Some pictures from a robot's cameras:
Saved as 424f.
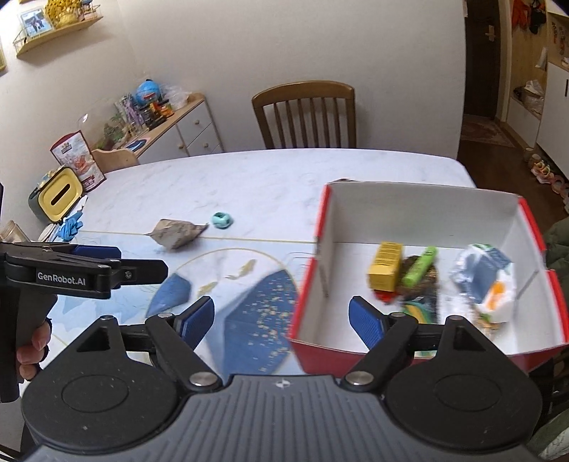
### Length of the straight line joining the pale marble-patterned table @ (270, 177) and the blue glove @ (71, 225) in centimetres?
59.9

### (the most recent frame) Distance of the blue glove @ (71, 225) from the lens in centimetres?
60.0

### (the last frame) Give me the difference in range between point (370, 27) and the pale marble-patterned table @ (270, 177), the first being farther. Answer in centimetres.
24.6

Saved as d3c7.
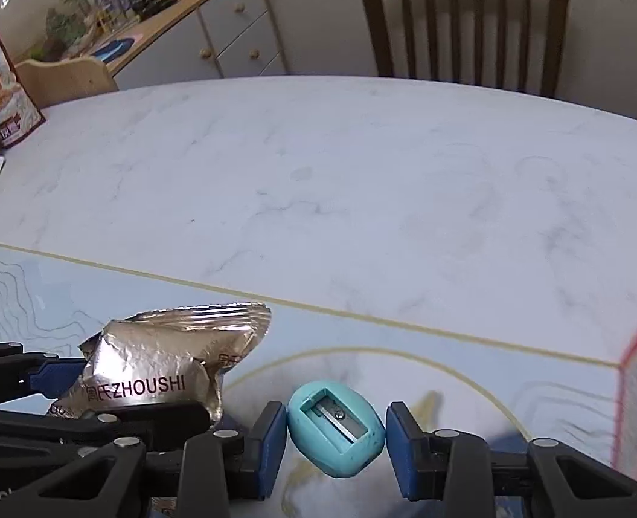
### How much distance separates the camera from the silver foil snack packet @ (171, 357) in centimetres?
17.5

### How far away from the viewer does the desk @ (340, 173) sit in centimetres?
39.6

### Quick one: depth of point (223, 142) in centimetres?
47.0

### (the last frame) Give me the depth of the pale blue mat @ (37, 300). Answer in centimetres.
38.6

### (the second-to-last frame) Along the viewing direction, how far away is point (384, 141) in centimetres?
120.5

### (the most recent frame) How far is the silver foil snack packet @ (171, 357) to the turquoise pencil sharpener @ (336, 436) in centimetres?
7.9

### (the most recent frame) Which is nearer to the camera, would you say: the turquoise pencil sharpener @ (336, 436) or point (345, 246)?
turquoise pencil sharpener @ (336, 436)

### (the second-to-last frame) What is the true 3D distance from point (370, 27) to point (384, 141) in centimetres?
57.9

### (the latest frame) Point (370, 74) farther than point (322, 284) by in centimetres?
87.1

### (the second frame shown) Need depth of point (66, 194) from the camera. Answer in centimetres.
49.5

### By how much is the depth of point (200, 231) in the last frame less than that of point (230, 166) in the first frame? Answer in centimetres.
25.2

